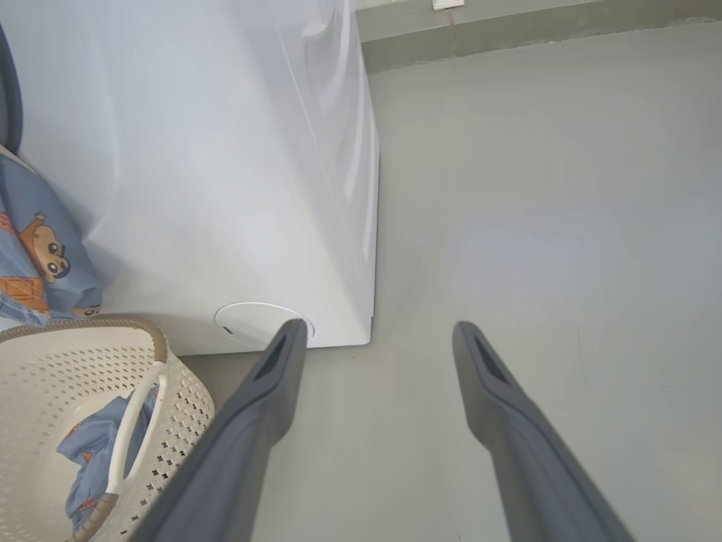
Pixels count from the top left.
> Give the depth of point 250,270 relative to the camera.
That's 12.7 inches.
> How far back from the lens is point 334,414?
I'd say 16.2 inches.
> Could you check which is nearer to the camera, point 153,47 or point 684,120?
It's point 153,47.
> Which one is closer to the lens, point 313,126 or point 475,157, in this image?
That's point 313,126.
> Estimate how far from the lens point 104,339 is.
Around 16.0 inches.
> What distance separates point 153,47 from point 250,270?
They're about 7.2 inches apart.
